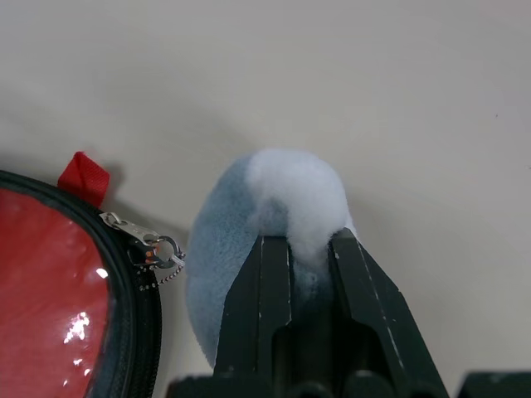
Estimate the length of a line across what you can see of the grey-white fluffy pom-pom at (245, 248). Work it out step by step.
Real size ≈ 5.7 cm
Edge pixels: (186, 290), (340, 181)
Size in pixels = √((340 - 186)² + (290 - 181)²) = 189 px
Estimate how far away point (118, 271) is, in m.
0.158
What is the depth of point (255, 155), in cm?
10.3
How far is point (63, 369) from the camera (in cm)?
14.9
